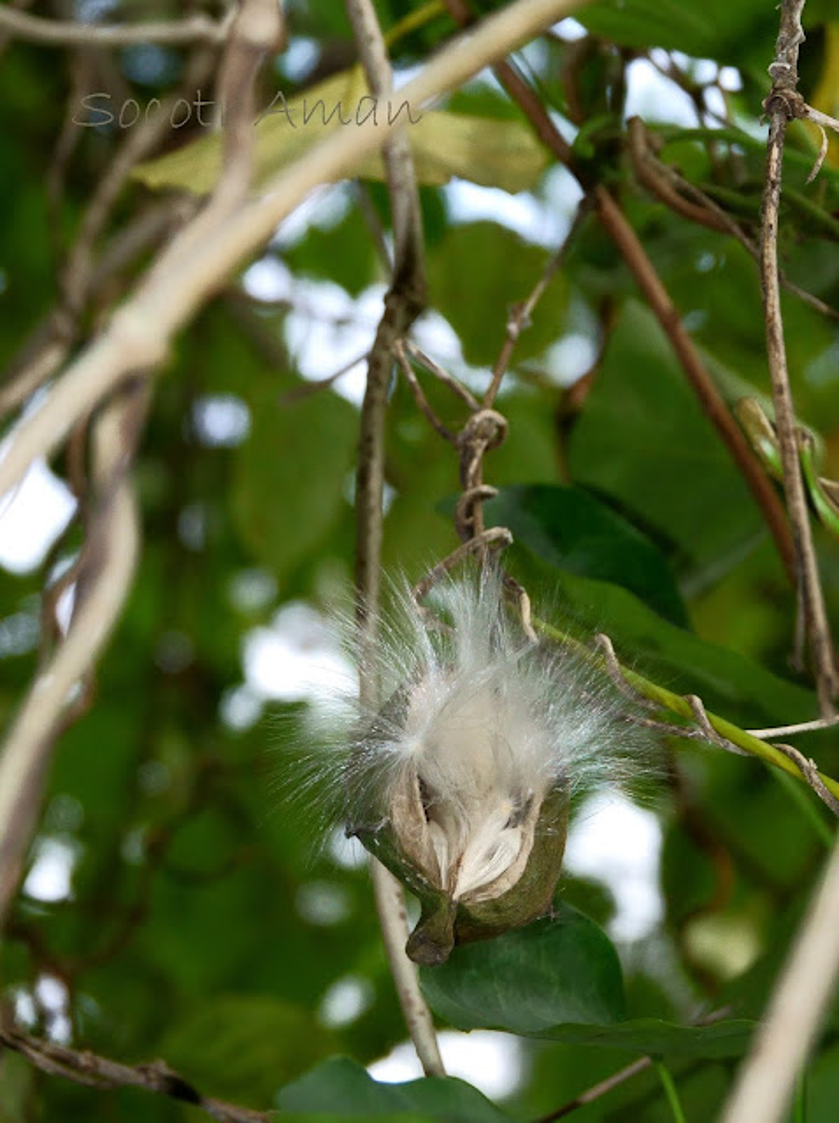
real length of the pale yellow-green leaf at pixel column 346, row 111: 4.2 inches
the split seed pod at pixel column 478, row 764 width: 2.1 inches
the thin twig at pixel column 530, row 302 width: 0.1 inches
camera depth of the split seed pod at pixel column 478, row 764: 15.4 inches
